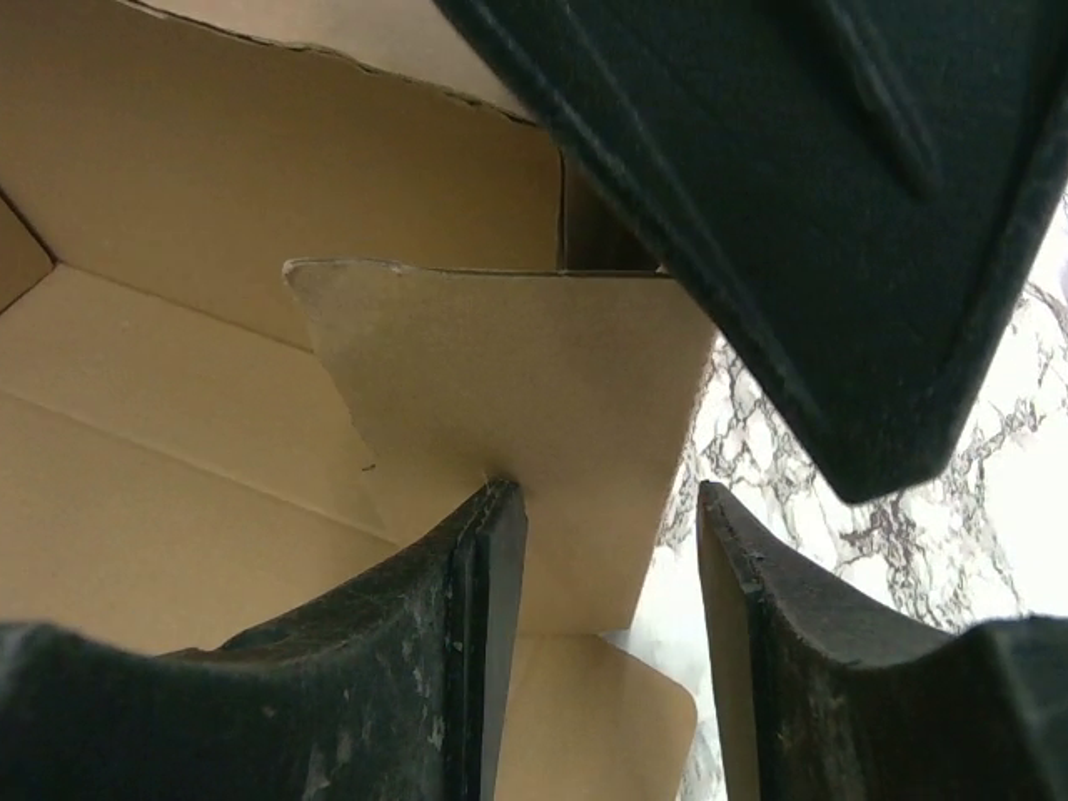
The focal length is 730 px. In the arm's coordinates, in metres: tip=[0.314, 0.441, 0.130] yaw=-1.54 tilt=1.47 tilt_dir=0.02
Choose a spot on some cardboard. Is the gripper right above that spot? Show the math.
Cardboard: at (518, 376)
Where the gripper would land: (608, 496)
Error right in the picture ≈ -0.019 m
Error up in the picture ≈ 0.003 m
Picture right, in the arm's axes = (cos(yaw), sin(yaw)) = (cos(-1.54), sin(-1.54)) = (0.031, -1.000)
Picture up, in the arm's axes = (-sin(yaw), cos(yaw)) = (1.000, 0.031)
Move = error right * picture right + error up * picture up = -0.019 * (0.031, -1.000) + 0.003 * (1.000, 0.031) = (0.002, 0.019) m
New position = tip + move = (0.314, 0.441) + (0.002, 0.019) = (0.316, 0.460) m
Distance to move = sqrt(0.002^2 + 0.019^2) = 0.019 m
Lined up (within 0.02 m)? 0.019 < 0.02, so yes
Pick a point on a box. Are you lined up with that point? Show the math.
Box: at (219, 418)
Where the gripper would land: (608, 496)
Error right in the picture ≈ -0.134 m
Error up in the picture ≈ 0.076 m
Picture right, in the arm's axes = (cos(yaw), sin(yaw)) = (cos(-1.54), sin(-1.54)) = (0.031, -1.000)
Picture up, in the arm's axes = (-sin(yaw), cos(yaw)) = (1.000, 0.031)
Move = error right * picture right + error up * picture up = -0.134 * (0.031, -1.000) + 0.076 * (1.000, 0.031) = (0.072, 0.136) m
New position = tip + move = (0.314, 0.441) + (0.072, 0.136) = (0.386, 0.577) m
Distance to move = sqrt(0.072^2 + 0.136^2) = 0.154 m
Lined up (within 0.02 m)? 0.154 >= 0.02, so no
